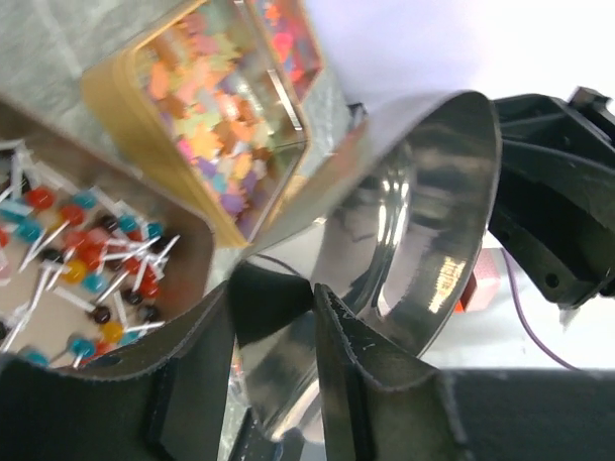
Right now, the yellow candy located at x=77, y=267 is 17.6 centimeters from the gripper tips.
